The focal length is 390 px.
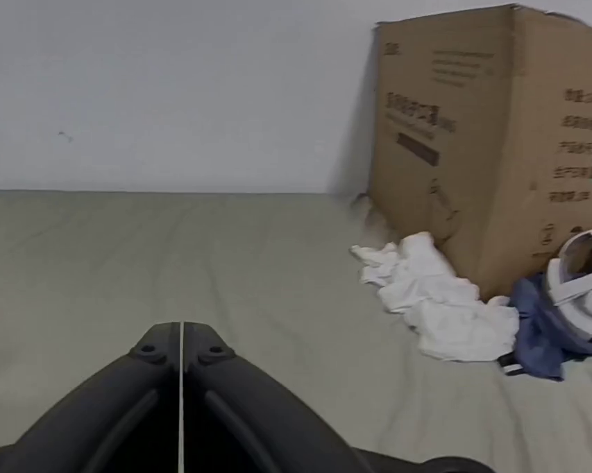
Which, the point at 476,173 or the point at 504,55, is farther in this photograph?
the point at 476,173

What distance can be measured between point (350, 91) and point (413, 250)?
55.9 centimetres

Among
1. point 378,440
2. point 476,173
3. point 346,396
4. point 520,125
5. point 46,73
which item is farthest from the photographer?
point 46,73

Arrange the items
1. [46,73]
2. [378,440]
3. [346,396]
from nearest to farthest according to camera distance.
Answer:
[378,440] → [346,396] → [46,73]

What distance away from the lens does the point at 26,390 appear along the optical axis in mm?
402

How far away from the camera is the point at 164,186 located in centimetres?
112.2

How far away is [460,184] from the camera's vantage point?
27.16 inches

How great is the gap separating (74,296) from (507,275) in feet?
2.451

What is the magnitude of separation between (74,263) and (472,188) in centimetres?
74.7

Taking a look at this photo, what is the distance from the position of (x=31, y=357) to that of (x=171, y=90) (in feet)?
2.666

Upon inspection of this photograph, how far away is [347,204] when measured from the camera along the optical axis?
1.104 metres

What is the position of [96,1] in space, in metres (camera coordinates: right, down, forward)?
(-0.526, -0.651, 0.855)

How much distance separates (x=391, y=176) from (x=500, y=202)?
45.0cm

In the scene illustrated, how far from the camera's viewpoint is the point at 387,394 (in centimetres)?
49.8

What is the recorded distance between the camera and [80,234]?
0.804 m

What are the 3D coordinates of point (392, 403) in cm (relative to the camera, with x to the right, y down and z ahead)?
(13.2, 21.3, 48.4)

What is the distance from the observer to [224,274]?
28.58 inches

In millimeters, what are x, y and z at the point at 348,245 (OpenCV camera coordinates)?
(115, 21, 879)

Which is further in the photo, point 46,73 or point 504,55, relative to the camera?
point 46,73

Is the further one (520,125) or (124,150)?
(124,150)

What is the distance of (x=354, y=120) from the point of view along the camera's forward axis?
113.1 cm

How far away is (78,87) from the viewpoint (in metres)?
0.952

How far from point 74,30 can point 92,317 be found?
84.1 centimetres
